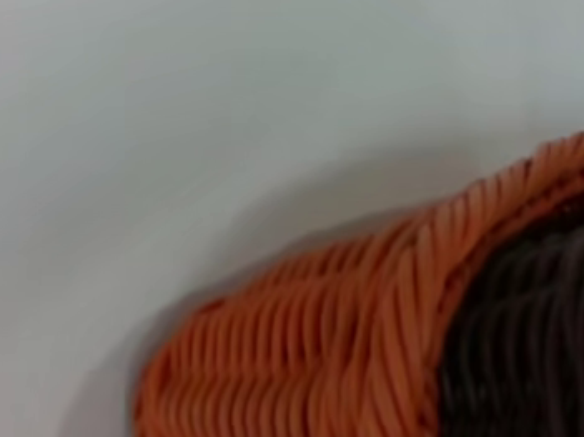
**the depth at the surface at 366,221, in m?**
0.324

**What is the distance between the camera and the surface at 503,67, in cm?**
38.9

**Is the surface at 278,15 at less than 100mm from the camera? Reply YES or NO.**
NO

